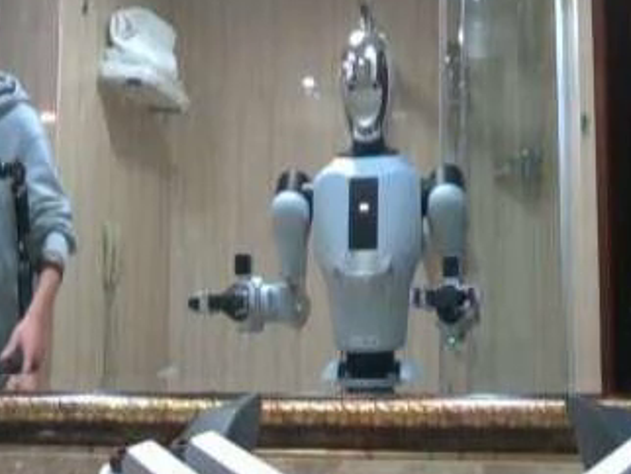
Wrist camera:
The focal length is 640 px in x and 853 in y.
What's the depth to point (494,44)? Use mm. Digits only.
2213

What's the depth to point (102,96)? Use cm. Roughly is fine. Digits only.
220

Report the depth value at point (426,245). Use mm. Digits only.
1409

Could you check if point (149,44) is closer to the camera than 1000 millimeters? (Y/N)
N

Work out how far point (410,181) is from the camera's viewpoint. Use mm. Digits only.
1372

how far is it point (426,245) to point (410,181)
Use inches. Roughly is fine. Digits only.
5

